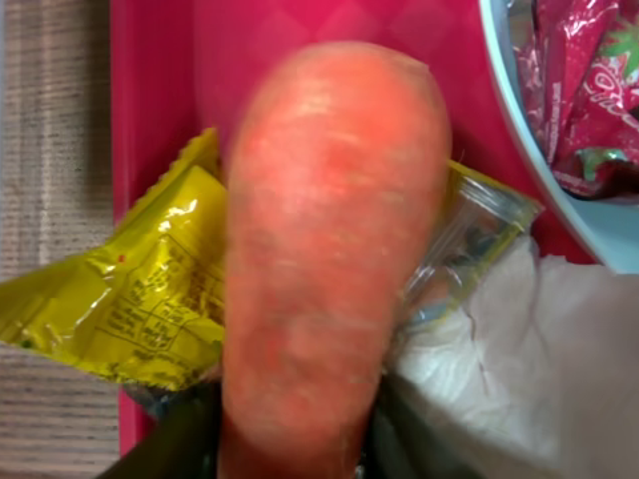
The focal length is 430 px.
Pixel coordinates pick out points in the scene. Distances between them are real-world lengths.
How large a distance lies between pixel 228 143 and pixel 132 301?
0.153ft

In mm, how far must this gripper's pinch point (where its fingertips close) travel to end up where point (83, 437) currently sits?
58

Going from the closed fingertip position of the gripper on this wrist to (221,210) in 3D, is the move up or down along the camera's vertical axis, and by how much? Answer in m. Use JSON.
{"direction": "up", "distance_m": 0.040}

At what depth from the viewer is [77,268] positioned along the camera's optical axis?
74mm

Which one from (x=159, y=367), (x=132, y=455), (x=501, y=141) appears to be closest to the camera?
(x=132, y=455)

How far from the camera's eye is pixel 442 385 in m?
0.085

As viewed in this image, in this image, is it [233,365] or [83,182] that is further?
[83,182]

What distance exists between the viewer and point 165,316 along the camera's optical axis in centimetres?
8.3

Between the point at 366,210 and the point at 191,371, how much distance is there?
48mm

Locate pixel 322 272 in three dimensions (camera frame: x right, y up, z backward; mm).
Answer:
(0, -5, -70)

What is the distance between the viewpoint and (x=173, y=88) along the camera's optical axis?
0.102 m

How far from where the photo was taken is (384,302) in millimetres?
74

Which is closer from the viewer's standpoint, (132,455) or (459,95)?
(132,455)

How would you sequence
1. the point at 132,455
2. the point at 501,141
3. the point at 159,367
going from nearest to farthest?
the point at 132,455
the point at 159,367
the point at 501,141

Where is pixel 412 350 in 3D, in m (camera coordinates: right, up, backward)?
(0.018, -0.022, -0.086)

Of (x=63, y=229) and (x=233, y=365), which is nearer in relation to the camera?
(x=233, y=365)

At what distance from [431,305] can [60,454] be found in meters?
0.100

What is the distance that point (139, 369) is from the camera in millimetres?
80

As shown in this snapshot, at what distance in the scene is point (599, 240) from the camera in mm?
79

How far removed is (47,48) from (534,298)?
13.5 cm

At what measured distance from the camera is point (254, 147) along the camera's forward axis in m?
0.071

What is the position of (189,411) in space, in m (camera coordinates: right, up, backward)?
(-0.022, -0.029, -0.072)

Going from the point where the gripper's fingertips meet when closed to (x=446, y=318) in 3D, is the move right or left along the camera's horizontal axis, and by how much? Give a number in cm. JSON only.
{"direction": "right", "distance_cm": 3.1}

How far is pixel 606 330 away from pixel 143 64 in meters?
0.111

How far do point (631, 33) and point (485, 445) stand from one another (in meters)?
0.087

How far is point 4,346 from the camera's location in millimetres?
108

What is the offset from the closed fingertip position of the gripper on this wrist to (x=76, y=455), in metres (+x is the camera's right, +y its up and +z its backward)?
(-0.056, -0.021, -0.011)
